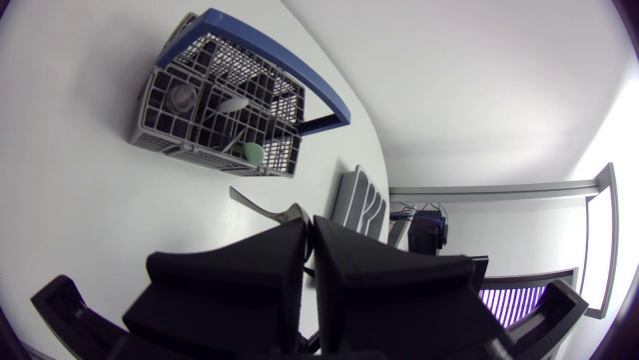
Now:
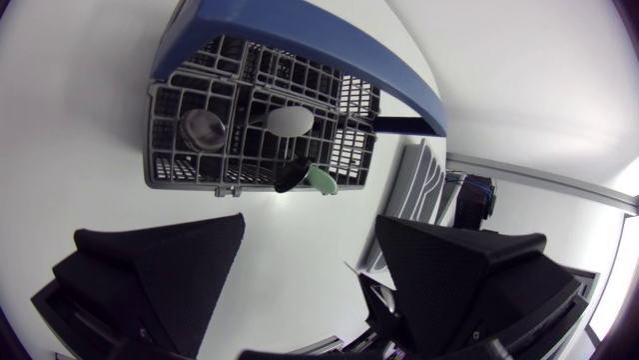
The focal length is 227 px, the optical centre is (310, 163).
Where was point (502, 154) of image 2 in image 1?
[448, 185]
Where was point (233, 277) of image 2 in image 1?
hidden
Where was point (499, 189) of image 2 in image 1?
[451, 219]
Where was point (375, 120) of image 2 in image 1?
[300, 125]
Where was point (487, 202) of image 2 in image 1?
[439, 231]
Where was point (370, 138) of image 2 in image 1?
[296, 139]
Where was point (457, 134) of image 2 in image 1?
[401, 172]
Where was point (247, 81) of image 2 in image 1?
[209, 81]
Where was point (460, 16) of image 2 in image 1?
[387, 57]
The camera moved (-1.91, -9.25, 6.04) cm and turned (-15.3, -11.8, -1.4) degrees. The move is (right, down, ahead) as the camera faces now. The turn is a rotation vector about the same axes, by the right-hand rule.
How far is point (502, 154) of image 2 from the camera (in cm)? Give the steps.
Same point in image 1: (448, 185)
Lens distortion: too large to triangulate
Estimated depth ≈ 98.6 cm
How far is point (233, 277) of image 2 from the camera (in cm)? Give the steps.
Same point in image 1: hidden, so can't triangulate
Estimated depth ≈ 28.8 cm
